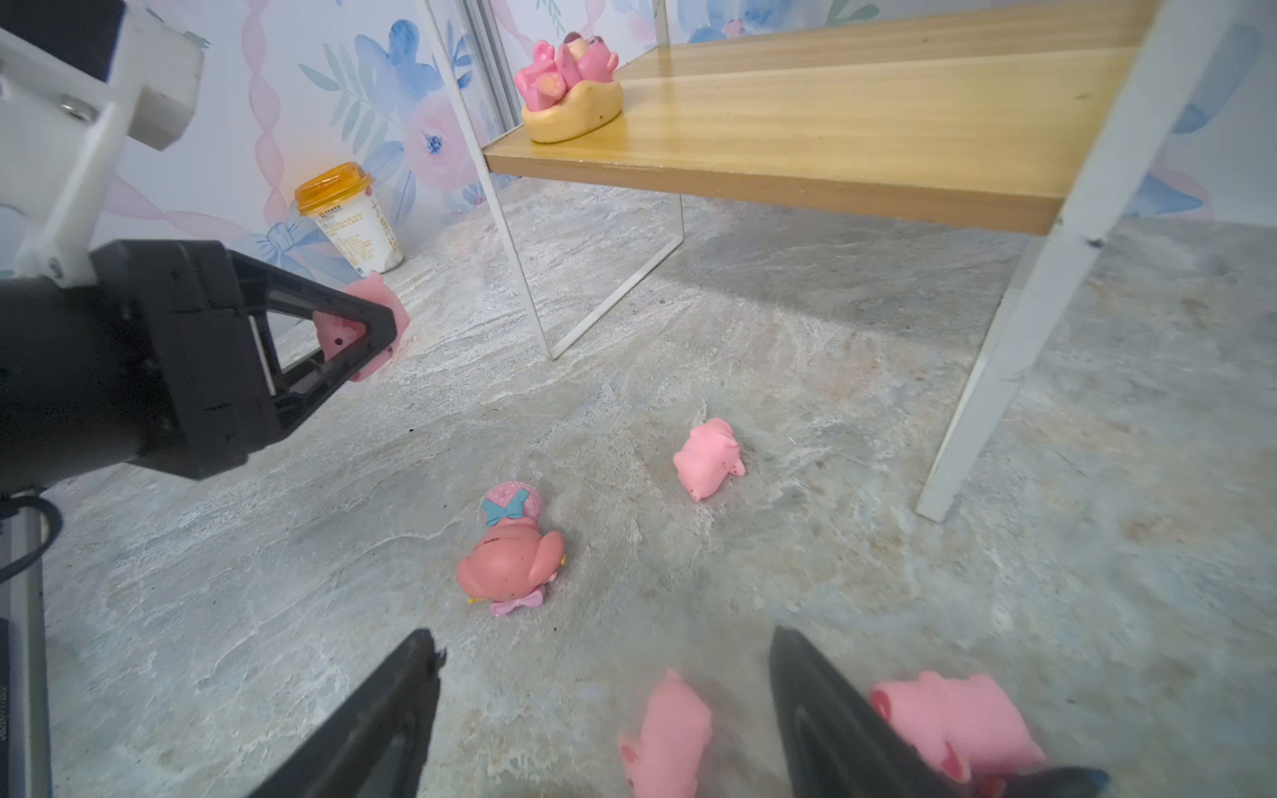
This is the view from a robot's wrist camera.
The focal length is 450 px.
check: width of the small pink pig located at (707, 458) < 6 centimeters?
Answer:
Yes.
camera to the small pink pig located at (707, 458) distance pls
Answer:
25.7 centimeters.
